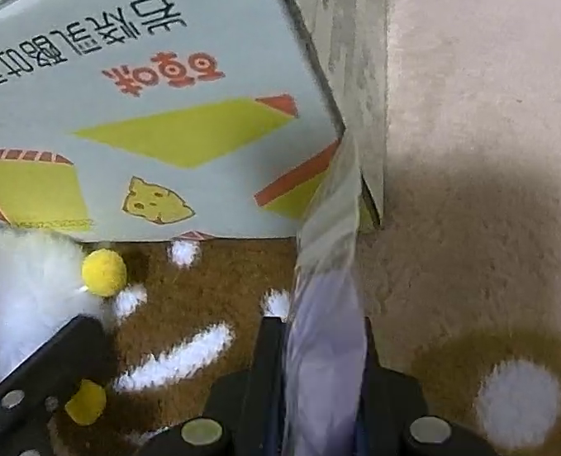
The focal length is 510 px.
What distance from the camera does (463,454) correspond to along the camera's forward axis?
6.9 cm

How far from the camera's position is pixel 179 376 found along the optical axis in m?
0.17

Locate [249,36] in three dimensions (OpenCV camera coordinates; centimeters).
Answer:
(-0.6, -3.4, 8.6)

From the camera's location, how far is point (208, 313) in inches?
6.87

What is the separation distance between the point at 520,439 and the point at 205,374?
0.10 meters

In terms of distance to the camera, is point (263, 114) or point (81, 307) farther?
point (81, 307)

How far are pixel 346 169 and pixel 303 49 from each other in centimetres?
3.7

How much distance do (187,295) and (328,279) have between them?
0.09 metres

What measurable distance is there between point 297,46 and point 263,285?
0.10 meters

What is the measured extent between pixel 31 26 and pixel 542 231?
148 millimetres

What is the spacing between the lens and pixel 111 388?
0.577ft

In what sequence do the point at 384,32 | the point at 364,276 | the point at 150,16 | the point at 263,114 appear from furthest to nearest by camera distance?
the point at 384,32
the point at 364,276
the point at 263,114
the point at 150,16

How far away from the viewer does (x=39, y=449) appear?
114mm

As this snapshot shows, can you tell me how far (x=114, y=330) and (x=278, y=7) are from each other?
143 millimetres

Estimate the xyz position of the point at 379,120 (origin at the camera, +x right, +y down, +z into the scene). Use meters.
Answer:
(0.032, -0.035, 0.161)

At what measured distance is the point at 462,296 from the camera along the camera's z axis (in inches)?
5.76

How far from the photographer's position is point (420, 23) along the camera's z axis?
190 mm

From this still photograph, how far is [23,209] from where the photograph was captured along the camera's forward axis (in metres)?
0.17

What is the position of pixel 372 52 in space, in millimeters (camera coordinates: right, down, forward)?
(29, -56, 153)

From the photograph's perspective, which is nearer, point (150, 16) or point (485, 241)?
point (150, 16)

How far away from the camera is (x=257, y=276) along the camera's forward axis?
0.565ft

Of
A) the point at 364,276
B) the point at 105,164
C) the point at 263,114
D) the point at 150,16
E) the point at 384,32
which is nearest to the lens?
the point at 150,16

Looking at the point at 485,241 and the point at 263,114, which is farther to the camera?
the point at 485,241
